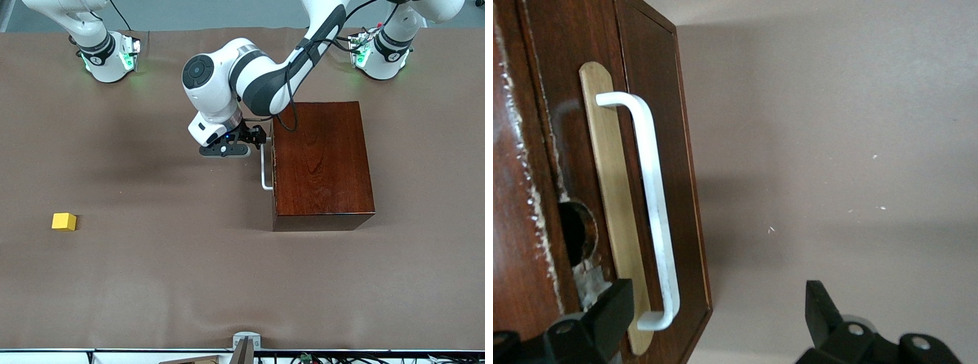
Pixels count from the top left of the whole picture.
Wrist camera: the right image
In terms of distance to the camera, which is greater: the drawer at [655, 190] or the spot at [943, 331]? The spot at [943, 331]
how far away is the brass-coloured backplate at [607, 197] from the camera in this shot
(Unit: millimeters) 190 millimeters
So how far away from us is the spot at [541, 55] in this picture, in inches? 6 inches
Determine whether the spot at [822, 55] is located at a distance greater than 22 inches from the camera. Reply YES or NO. NO
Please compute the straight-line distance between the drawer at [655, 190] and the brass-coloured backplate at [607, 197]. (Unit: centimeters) 3 centimeters
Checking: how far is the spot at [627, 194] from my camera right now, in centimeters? 21 centimeters
